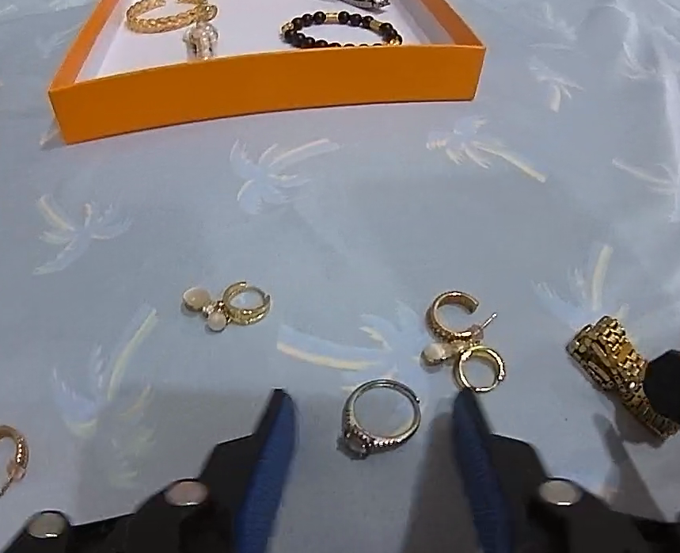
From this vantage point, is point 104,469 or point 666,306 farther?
point 666,306

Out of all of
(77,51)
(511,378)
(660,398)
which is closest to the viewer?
(660,398)

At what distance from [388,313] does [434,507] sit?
2.41 inches

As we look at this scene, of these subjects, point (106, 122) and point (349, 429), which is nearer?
point (349, 429)

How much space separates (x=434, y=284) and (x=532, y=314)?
0.034m

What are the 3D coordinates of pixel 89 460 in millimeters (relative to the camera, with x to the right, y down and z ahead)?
(-71, 51, 117)

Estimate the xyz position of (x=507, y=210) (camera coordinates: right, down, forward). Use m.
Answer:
(0.065, -0.026, 0.181)

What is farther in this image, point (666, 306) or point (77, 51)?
point (77, 51)

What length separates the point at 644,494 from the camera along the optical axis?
112mm

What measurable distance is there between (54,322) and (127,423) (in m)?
0.049

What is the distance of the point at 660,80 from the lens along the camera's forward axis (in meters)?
0.257

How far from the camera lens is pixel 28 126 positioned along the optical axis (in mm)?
215

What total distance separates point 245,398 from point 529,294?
0.098 m

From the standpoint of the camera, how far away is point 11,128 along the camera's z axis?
215 mm

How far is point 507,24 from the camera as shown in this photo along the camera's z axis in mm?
296

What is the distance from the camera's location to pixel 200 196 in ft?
0.596

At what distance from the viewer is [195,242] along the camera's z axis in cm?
16.7

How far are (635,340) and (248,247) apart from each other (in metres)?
0.138

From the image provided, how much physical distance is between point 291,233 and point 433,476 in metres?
0.095

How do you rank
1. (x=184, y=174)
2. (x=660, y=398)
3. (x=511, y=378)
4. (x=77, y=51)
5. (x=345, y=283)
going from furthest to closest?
1. (x=77, y=51)
2. (x=184, y=174)
3. (x=345, y=283)
4. (x=511, y=378)
5. (x=660, y=398)

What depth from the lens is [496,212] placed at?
0.180 metres

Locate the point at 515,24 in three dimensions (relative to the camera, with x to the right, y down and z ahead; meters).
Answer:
(0.123, -0.179, 0.297)

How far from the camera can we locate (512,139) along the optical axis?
0.694 feet
